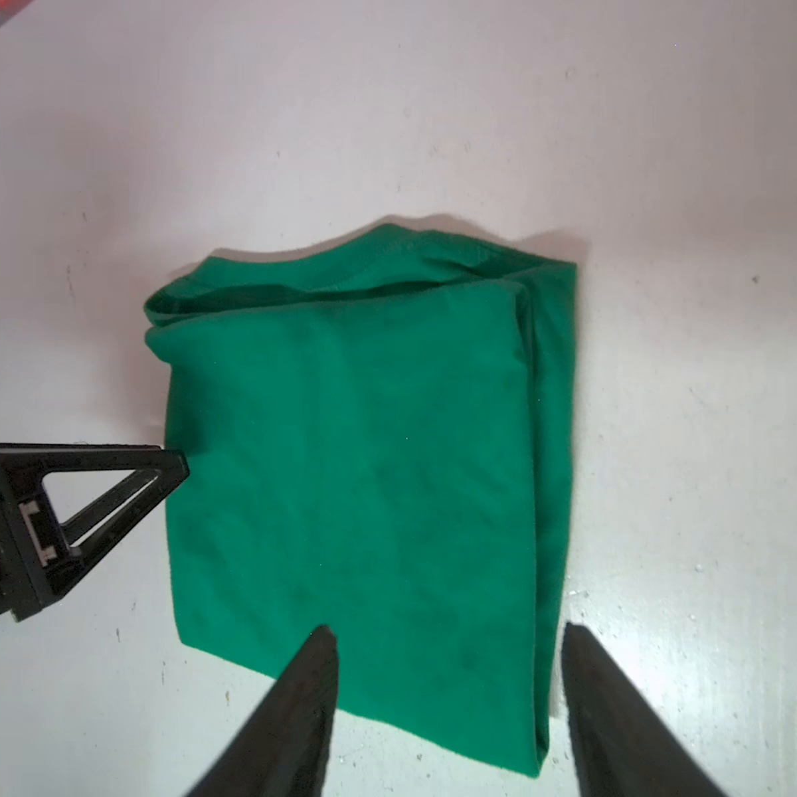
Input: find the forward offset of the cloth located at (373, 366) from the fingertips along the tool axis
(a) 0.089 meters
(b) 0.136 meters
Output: b
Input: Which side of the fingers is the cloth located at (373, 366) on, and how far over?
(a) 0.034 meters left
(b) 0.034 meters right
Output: a
